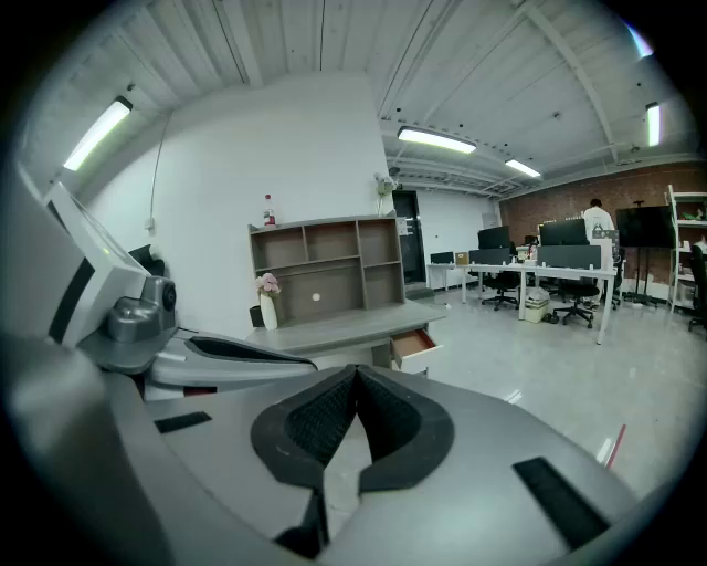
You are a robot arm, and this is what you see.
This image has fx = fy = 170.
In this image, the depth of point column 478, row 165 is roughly 272 centimeters.
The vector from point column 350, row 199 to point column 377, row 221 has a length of 24 centimeters.
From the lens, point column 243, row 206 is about 94 centimeters away.
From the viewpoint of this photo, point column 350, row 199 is 106 centimeters away.
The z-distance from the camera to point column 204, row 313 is 95 centimeters.
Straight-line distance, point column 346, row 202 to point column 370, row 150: 48 centimeters.
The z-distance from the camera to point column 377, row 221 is 105 centimeters.
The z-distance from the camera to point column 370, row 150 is 105 centimeters.
